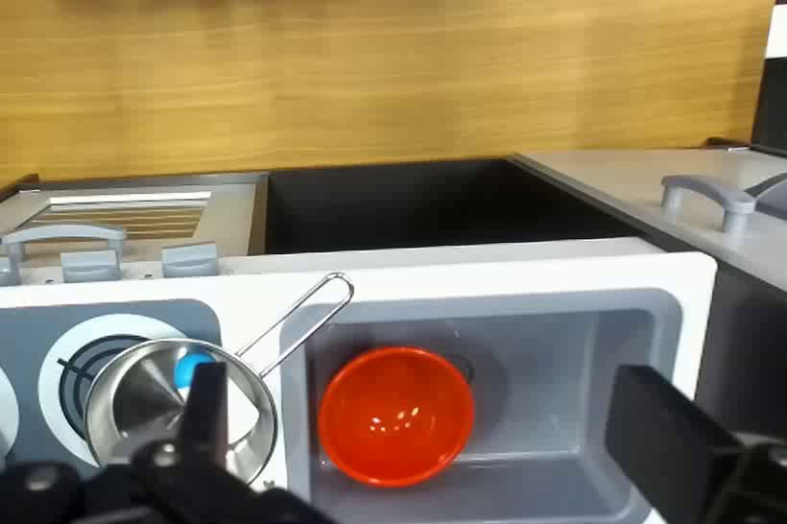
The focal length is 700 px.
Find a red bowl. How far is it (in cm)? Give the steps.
Location: (395, 413)
Endpoints: (318, 416), (473, 416)
Apparent span = 473 - 318 = 155 px
Actual span: about 10.7 cm
Depth = focal length * actual span / apparent span = 700 * 10.7 / 155 = 48.3 cm
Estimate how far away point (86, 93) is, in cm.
88.5
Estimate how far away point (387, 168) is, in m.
0.861
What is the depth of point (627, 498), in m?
0.501
